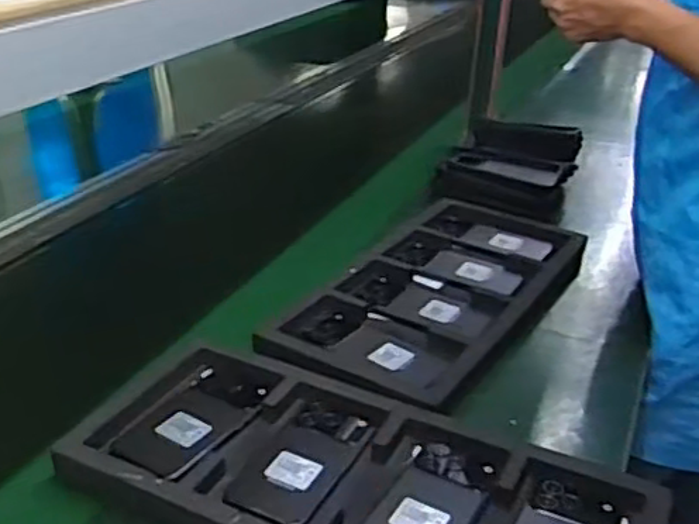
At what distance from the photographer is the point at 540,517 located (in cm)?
70.0

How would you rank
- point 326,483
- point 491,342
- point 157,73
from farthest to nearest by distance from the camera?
1. point 157,73
2. point 491,342
3. point 326,483

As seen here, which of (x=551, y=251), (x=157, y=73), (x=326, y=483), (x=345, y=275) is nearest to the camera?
(x=326, y=483)

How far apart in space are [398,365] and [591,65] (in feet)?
4.965

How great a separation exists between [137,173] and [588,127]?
47.85 inches

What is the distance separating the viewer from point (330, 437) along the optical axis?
30.14 inches

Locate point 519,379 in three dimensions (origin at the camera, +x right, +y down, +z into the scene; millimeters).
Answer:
(185, 129, 924)

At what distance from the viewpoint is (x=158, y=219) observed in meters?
1.333

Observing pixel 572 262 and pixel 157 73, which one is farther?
pixel 157 73

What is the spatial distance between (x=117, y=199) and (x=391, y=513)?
0.785 m

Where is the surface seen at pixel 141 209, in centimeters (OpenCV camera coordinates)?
(-32.9, -8.3, 132.0)

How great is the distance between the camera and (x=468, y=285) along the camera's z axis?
3.448ft

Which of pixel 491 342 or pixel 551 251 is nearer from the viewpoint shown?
pixel 491 342

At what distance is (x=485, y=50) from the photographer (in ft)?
4.950

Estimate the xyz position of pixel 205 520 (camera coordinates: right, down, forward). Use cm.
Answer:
(-11.4, 20.4, 65.3)

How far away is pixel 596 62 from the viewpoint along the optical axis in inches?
84.42

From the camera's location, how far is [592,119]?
2106mm

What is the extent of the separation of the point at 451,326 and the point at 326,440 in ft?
0.822

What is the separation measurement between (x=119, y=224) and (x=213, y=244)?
157 millimetres

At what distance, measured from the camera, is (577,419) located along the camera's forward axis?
3.080ft

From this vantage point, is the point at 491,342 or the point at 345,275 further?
the point at 345,275

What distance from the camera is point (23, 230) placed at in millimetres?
1169

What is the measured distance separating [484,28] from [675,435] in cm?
79.7
